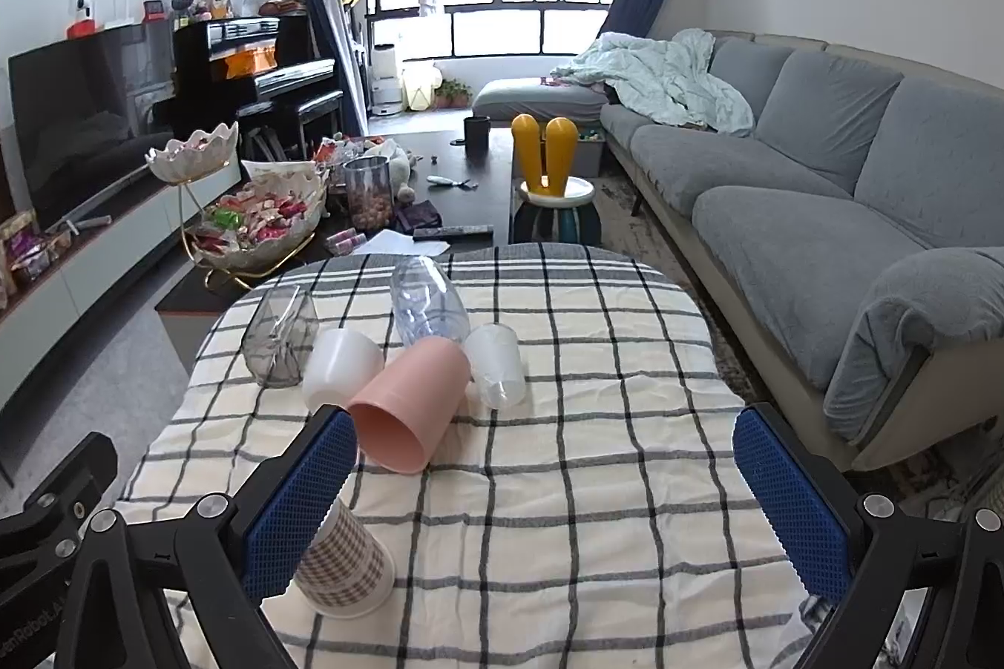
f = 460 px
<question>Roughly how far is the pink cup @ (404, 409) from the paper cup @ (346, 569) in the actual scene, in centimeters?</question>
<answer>12.2 centimeters</answer>
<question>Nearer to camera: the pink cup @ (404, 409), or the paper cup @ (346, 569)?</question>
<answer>the paper cup</answer>
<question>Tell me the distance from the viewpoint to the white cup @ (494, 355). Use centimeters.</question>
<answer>38.3 centimeters</answer>
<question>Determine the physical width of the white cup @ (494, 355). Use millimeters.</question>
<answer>43 millimeters</answer>
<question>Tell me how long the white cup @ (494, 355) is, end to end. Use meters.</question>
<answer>0.076 meters</answer>
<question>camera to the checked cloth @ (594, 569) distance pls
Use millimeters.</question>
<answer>256 millimeters</answer>
